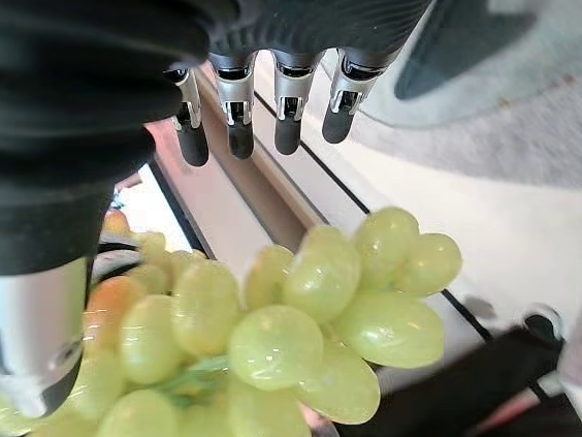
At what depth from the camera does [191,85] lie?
14.3cm

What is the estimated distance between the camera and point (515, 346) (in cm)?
108.6

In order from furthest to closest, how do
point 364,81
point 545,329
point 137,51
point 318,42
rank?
point 545,329 → point 364,81 → point 318,42 → point 137,51

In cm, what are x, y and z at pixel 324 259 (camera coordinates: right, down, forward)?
(0.7, 0.9, 7.4)

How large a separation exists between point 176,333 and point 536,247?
3.953 feet

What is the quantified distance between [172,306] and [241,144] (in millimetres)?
126

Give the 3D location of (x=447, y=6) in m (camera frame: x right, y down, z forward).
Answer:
(0.222, -0.304, 0.500)

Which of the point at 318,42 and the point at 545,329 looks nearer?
the point at 318,42

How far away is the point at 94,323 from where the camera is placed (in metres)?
0.084

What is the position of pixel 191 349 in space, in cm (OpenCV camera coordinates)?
(-2.2, 2.9, 7.1)

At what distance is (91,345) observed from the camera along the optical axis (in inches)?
3.10

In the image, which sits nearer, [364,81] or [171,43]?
[171,43]

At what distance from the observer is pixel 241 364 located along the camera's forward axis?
69 mm

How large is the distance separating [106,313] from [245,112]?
0.095 meters

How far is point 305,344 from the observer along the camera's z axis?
2.75 inches

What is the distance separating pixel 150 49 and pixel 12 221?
0.034 metres

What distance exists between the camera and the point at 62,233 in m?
0.046

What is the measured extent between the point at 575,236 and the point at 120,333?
113.9 cm

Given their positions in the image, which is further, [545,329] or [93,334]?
[545,329]

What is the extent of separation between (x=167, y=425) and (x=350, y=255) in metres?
0.053

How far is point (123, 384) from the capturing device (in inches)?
2.86

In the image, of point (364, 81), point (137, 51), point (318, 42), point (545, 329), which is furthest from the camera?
point (545, 329)

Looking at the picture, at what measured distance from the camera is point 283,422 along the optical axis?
0.069 meters
